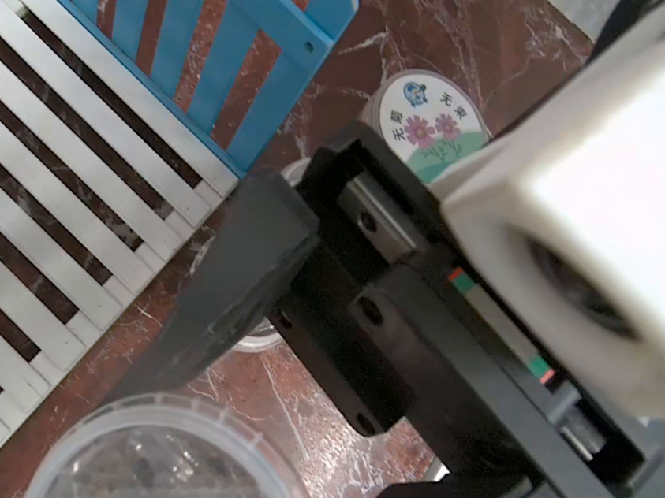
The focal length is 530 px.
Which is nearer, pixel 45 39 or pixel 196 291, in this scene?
pixel 196 291

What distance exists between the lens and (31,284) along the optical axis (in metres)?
0.298

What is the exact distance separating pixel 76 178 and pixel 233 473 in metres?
0.289

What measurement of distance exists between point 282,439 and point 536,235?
306mm

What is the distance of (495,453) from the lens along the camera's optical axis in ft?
0.436

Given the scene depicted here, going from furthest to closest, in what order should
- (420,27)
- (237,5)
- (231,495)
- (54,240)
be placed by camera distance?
(420,27) → (54,240) → (237,5) → (231,495)

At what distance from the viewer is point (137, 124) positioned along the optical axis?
1.196ft

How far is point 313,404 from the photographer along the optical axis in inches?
14.55

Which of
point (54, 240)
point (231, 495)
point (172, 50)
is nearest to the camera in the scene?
point (231, 495)

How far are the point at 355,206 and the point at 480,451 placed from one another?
6.4 centimetres

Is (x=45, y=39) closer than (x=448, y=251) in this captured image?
No

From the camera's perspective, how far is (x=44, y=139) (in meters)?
0.319

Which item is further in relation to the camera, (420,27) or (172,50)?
(420,27)

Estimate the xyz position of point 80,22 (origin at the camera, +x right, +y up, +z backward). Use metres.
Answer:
(-0.177, 0.152, -0.359)

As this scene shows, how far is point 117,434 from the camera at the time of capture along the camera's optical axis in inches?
4.03

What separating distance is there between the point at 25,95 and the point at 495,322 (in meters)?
0.322

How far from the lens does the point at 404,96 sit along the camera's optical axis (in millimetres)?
379

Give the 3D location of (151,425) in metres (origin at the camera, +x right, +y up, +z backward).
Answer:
(-0.037, -0.035, -0.104)

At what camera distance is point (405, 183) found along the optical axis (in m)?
0.146

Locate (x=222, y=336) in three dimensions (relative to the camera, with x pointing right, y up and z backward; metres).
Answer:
(-0.029, -0.022, -0.139)

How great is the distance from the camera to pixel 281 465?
0.107 meters

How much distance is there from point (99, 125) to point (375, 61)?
0.259m

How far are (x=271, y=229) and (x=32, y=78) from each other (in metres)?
0.308
